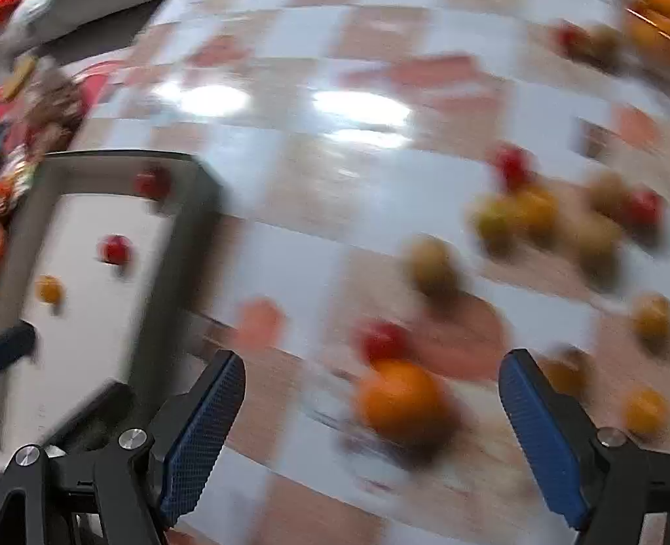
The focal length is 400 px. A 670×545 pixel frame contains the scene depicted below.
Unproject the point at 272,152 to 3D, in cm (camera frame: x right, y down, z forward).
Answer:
(-4.1, -7.5, 24.8)

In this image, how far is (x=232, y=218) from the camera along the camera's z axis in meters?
0.243

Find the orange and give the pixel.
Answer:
(399,401)

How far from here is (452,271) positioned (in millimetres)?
193

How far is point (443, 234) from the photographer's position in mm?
199

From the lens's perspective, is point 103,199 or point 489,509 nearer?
point 489,509

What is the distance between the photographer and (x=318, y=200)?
0.227 meters

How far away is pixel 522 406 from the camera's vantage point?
3.69 inches

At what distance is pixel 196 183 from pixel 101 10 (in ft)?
6.080

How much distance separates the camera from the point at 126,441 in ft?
0.251

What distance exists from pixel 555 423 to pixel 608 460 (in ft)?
0.054

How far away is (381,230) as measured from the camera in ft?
0.692

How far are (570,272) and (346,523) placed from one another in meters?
0.168

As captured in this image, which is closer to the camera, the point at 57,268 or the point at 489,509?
the point at 489,509

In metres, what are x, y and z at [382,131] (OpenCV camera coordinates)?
(0.027, -0.083, 0.227)

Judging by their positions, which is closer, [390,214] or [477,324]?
[477,324]

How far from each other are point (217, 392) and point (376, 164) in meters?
0.163

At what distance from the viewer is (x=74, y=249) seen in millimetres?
284
